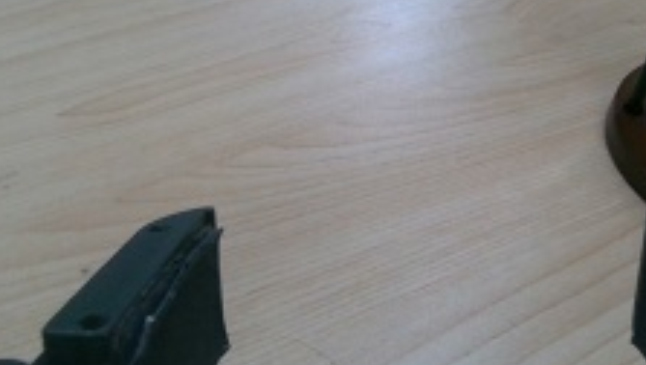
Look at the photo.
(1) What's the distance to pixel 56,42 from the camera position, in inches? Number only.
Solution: 11.8
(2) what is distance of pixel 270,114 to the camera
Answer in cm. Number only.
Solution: 27.1
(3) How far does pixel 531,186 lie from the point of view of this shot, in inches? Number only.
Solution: 9.7
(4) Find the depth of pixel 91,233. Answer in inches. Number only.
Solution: 9.0
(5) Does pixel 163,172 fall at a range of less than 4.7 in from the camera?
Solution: no
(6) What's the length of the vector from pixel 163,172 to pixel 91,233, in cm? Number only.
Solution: 3.6
